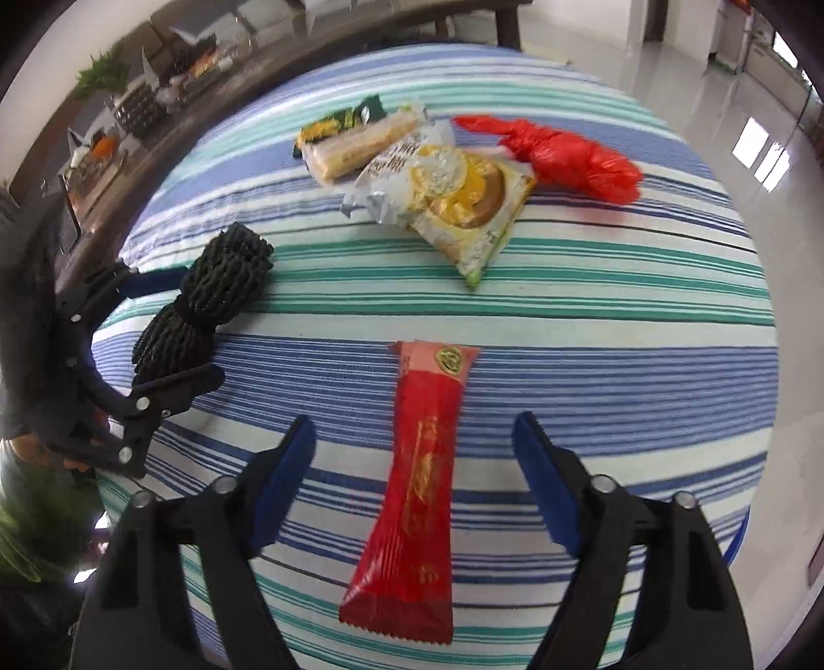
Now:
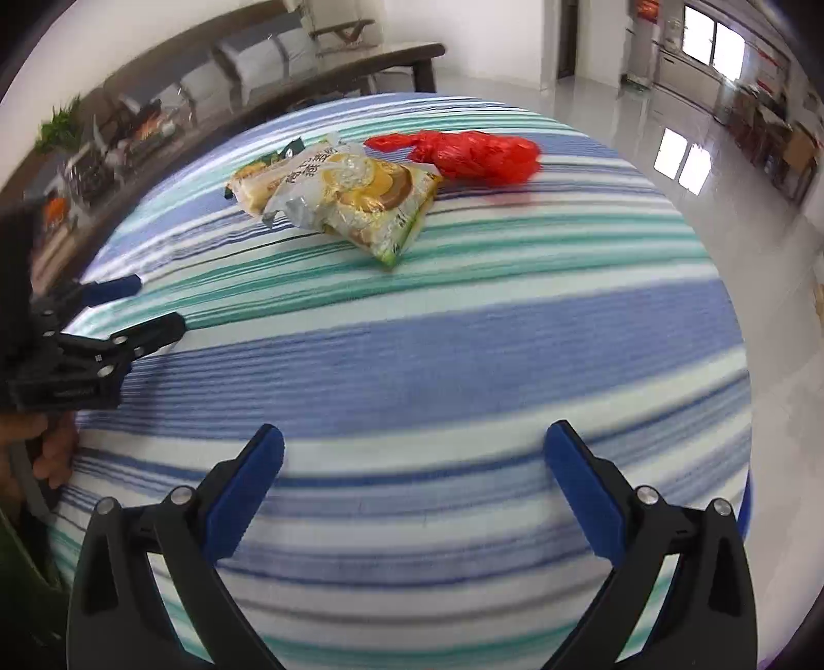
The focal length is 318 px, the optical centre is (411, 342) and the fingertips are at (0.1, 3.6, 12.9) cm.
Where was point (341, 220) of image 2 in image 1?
[429, 229]
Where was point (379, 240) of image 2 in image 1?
[467, 259]
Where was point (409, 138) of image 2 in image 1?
[503, 125]
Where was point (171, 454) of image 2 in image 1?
[237, 437]
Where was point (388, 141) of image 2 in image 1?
[478, 123]
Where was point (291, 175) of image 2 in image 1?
[374, 163]
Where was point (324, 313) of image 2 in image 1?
[401, 322]
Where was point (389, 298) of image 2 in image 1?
[468, 320]
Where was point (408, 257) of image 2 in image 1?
[492, 274]
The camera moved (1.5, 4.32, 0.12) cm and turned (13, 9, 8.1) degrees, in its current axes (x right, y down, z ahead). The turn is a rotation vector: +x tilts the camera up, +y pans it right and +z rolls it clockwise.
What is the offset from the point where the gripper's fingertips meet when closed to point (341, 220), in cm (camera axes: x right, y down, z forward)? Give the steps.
Match in image 1: (429, 229)
Lens distortion: small
Without the rotation = (429, 229) rotated by (-13, -9, -8.1) degrees = (369, 307)
Disparity in y = 307 − 220 = 87 px
Pixels from centre = 307 − 342 = -35 px
Depth = (focal length × move down − pixels from centre × move ahead) ÷ disparity = (318 × 4.32 − (-35) × 0.12) ÷ 87 = (1373.76 − (-4.2)) ÷ 87 = 1377.96 ÷ 87 = 15.8 cm
Right of the camera ≈ -3.7 cm
Down from the camera ≈ -6.4 cm
Offset = (right, down, depth) − fingertips = (-3.7, -6.4, 15.8) − (0.1, 3.6, 12.9) = (-3.8, -10.0, 2.9) cm
Would the fingertips close on that exact spot? no
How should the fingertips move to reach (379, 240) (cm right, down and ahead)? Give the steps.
Match in image 1: (467, 259)
Lens distortion: small
Without the rotation = (467, 259) rotated by (-13, -9, -8.1) degrees = (409, 330)
Disparity in y = 330 − 240 = 90 px
Pixels from centre = 330 − 342 = -12 px
Depth = (focal length × move down − pixels from centre × move ahead) ÷ disparity = (318 × 4.32 − (-12) × 0.12) ÷ 90 = (1373.76 − (-1.44)) ÷ 90 = 1375.2 ÷ 90 = 15.3 cm
Right of the camera ≈ -1.6 cm
Down from the camera ≈ -5.1 cm
Offset = (right, down, depth) − fingertips = (-1.6, -5.1, 15.3) − (0.1, 3.6, 12.9) = (-1.7, -8.7, 2.4) cm
Would the fingertips close on that exact spot? no
